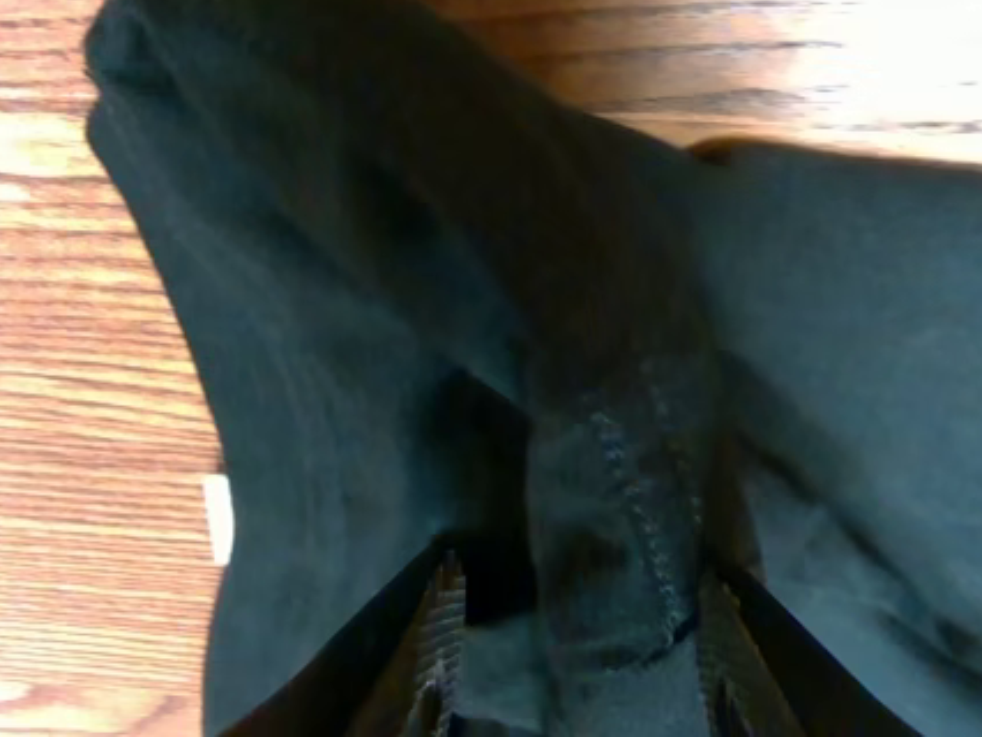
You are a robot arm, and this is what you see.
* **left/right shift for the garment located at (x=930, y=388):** 6 centimeters to the right.
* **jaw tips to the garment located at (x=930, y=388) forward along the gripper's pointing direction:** 4 centimeters.
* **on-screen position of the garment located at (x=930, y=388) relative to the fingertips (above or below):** Above.
